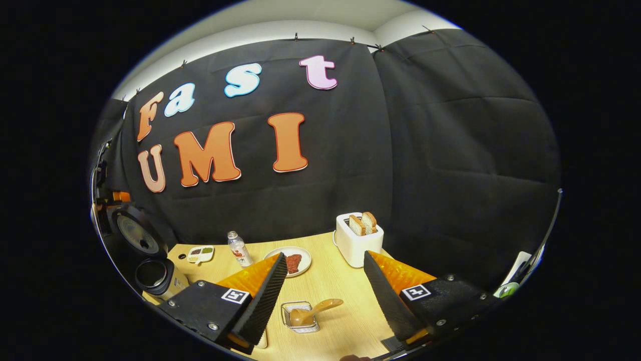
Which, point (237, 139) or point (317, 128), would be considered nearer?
point (237, 139)

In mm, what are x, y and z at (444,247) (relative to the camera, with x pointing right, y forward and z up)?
(625, 568, -364)

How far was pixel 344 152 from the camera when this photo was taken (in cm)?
79.7

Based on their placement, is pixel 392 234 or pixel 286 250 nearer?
pixel 286 250

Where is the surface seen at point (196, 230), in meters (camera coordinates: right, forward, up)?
(-0.723, 0.675, -0.303)

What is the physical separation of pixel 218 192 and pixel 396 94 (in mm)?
1128

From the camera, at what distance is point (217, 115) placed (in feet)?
1.901

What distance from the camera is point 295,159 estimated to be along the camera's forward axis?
74.3 centimetres

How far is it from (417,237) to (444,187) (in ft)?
1.170

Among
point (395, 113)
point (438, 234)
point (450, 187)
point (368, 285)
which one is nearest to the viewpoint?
point (368, 285)

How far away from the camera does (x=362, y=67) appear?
0.698 m

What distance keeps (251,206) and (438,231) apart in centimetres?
96.0

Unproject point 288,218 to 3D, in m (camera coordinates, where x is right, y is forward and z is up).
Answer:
(-0.173, 0.806, -0.206)

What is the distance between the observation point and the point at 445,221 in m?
0.580

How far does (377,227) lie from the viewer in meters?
0.494

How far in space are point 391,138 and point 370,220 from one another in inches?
23.76

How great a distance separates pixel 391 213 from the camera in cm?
90.9

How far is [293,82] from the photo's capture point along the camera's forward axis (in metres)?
0.640

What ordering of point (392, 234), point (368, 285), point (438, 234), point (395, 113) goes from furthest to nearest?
1. point (392, 234)
2. point (395, 113)
3. point (438, 234)
4. point (368, 285)

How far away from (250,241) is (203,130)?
715 mm

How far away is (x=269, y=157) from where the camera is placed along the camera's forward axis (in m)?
0.708

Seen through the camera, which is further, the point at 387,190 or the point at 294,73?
the point at 387,190

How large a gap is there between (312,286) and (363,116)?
906 mm
